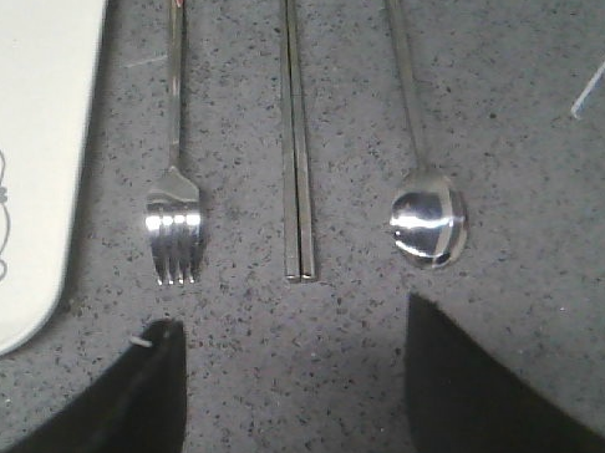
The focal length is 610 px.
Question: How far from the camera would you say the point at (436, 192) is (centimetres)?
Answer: 30.4 centimetres.

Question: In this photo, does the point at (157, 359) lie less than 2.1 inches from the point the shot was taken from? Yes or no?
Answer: No.

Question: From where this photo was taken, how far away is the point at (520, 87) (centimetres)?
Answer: 33.4 centimetres.

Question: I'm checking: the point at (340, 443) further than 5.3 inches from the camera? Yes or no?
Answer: Yes.

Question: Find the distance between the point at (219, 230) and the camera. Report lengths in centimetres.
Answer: 29.1 centimetres.

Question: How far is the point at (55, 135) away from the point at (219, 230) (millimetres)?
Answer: 99 millimetres.

